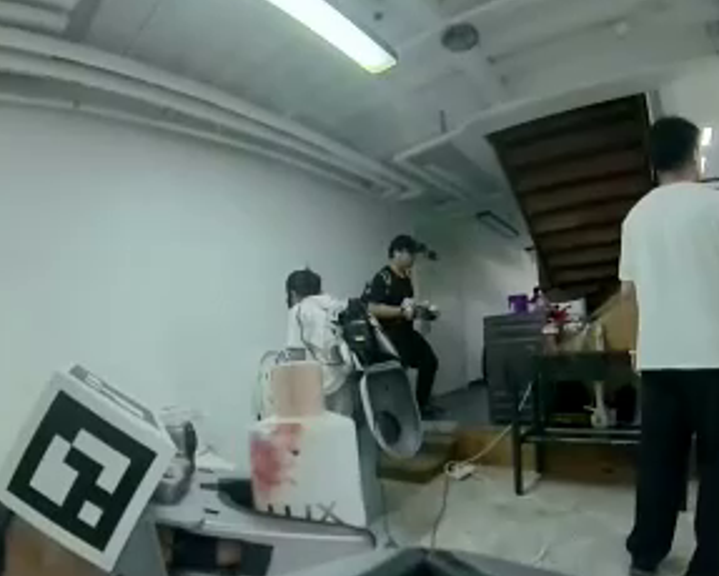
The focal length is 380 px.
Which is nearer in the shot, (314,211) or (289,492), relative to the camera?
(289,492)

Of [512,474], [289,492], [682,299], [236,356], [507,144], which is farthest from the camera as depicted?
[507,144]

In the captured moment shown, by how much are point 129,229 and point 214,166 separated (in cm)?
77.2

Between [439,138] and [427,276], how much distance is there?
1.876 m

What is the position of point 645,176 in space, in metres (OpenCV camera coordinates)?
(2.448, -1.117, 2.786)

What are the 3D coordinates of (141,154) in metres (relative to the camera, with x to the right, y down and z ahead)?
(-1.390, -0.875, 2.360)

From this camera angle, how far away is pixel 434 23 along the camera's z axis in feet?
6.549

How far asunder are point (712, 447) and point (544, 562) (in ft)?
2.769

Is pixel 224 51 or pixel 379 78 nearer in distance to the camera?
pixel 224 51

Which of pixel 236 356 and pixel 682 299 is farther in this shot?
pixel 236 356

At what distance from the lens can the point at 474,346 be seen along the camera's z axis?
5.002m

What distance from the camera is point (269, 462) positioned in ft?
0.652

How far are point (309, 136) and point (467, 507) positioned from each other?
2676mm

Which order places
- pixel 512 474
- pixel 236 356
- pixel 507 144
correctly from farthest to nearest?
pixel 507 144, pixel 236 356, pixel 512 474

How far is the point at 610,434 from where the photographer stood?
1.722 m

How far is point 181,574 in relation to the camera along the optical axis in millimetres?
156

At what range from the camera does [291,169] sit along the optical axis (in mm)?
3255

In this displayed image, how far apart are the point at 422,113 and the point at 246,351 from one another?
2321mm

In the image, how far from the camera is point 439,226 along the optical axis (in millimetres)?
4901

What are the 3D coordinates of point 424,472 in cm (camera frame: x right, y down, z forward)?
(41.7, 126.2, 237.2)

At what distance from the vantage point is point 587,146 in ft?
9.210

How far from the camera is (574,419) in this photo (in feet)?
6.752

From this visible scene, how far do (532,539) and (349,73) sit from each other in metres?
3.065
